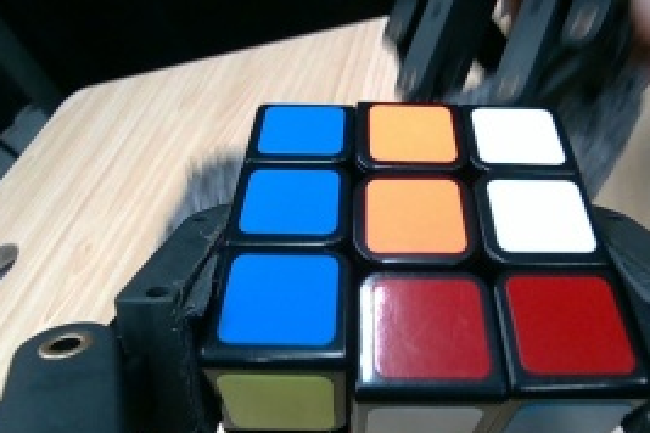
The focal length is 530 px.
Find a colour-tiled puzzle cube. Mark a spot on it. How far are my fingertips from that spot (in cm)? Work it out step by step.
Where the fingertips would meet: at (414, 262), depth ≈ 11.2 cm
Colour-tiled puzzle cube: at (427, 356), depth ≈ 7.6 cm
Ahead = object depth - fingertip depth = 7.6 - 11.2 = -3.6 cm
Right of the fingertips ≈ -0.1 cm
Down from the fingertips ≈ 1.3 cm
Distance = sqrt(ahead^2 + right^2 + down^2) = sqrt((-3.6)^2 + (-0.1)^2 + 1.3^2) = 3.8 cm
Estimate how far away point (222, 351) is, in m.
0.074
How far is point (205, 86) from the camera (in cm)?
48.9
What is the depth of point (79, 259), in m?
0.384
